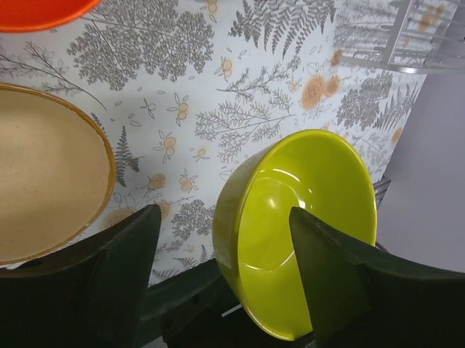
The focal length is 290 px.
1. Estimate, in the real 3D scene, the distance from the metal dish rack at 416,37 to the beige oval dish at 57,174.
Roughly 0.571 metres.
